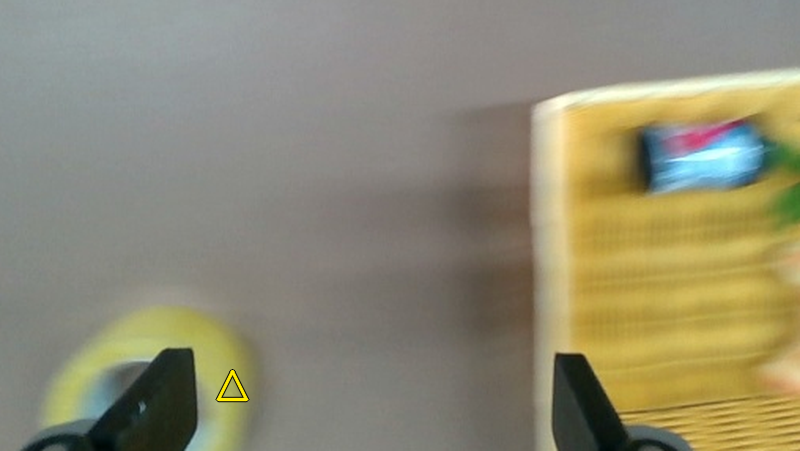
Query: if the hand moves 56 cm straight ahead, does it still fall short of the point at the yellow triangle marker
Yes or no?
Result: no
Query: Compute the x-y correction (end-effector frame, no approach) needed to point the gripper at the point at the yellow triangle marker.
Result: left 11.8 cm; down 13.6 cm
